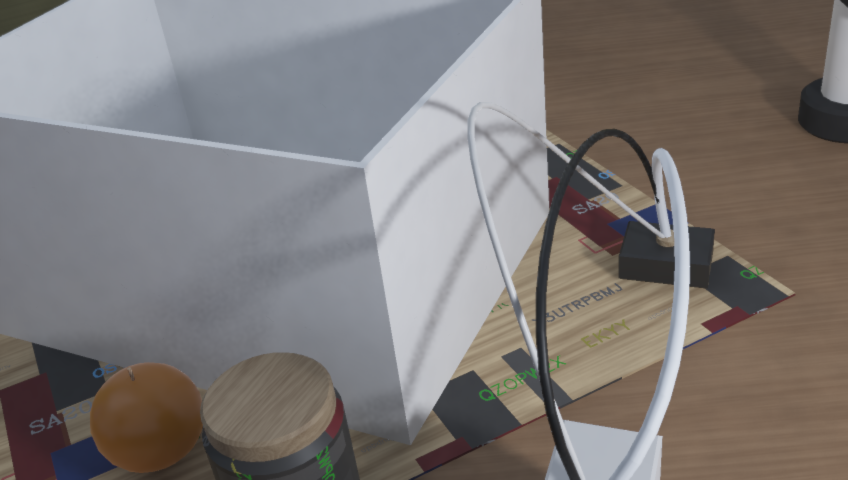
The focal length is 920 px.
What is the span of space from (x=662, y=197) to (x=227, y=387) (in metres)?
0.381

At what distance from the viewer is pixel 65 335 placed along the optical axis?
74.4cm

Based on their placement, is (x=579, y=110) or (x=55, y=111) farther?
(x=579, y=110)

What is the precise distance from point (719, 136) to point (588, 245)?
0.233 m

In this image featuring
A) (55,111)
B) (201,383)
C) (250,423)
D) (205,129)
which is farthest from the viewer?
(205,129)

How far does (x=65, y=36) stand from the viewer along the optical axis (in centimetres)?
80.6

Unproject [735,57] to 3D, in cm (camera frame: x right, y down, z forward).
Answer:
(36.5, -21.4, 108.0)

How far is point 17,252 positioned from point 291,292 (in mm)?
253

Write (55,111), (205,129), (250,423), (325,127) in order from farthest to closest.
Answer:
(205,129) → (325,127) → (55,111) → (250,423)

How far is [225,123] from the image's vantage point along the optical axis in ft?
3.123

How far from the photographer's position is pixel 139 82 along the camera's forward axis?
89.8cm

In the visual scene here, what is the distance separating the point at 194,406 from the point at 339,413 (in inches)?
5.51

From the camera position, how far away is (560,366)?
679 mm

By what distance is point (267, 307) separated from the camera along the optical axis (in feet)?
2.010

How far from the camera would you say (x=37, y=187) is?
64.6cm

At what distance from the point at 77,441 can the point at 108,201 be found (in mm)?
184

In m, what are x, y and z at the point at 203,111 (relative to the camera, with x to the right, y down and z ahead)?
(-0.229, -0.133, 0.956)

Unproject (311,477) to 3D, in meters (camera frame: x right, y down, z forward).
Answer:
(-0.063, 0.133, 0.514)

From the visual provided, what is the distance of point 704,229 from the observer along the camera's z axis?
2.480 feet

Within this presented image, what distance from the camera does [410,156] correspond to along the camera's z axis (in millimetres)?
559

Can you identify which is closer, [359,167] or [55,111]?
[359,167]

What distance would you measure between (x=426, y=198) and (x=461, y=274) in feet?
0.318
